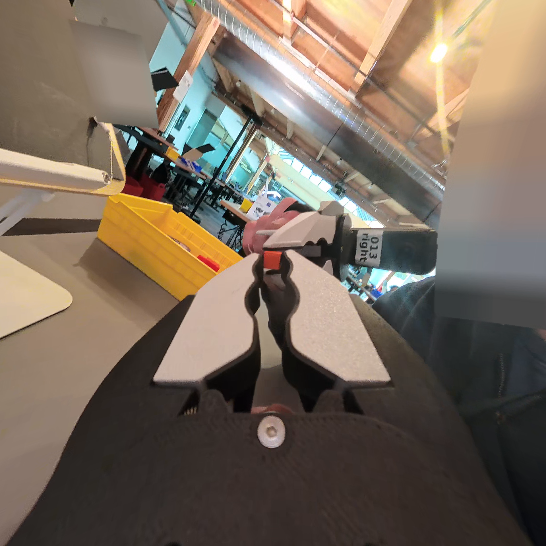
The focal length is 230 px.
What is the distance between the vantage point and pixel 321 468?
0.144 ft

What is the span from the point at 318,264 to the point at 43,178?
0.255 meters

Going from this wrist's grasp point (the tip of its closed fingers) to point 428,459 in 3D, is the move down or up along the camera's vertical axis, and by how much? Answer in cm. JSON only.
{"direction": "down", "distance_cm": 4.7}

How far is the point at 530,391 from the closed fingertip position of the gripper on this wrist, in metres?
0.276

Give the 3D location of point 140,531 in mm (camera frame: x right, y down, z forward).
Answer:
(-22, 42, 37)

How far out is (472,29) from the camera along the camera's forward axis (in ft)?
7.361

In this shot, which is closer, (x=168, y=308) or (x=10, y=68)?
(x=10, y=68)

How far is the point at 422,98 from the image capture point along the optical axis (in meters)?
3.305

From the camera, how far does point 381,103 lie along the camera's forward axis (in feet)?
11.852

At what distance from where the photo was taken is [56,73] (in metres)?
0.241

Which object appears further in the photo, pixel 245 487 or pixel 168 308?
pixel 168 308

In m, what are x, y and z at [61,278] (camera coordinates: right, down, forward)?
(-0.312, 0.009, 0.337)

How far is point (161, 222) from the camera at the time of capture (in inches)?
25.46

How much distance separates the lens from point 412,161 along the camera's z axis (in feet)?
11.440

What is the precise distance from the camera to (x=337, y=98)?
3.365 metres

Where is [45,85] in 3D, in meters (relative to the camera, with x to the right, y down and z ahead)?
(-0.224, -0.184, 0.225)

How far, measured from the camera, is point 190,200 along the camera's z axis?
189.83 inches

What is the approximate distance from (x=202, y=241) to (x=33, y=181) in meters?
0.445

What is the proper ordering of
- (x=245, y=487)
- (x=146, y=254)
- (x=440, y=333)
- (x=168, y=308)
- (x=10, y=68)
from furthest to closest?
(x=146, y=254)
(x=168, y=308)
(x=440, y=333)
(x=10, y=68)
(x=245, y=487)

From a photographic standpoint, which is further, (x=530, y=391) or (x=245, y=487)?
(x=530, y=391)

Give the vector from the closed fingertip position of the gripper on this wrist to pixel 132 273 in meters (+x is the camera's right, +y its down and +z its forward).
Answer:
(-0.278, 0.011, 0.310)

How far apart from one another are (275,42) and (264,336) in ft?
14.216

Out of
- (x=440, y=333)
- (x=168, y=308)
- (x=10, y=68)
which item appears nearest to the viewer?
(x=10, y=68)

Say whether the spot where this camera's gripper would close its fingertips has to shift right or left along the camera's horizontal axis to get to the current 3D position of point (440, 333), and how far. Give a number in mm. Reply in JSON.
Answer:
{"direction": "right", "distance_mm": 222}

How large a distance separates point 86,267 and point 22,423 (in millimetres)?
261

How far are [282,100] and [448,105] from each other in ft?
8.080

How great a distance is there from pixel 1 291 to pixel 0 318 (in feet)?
0.147
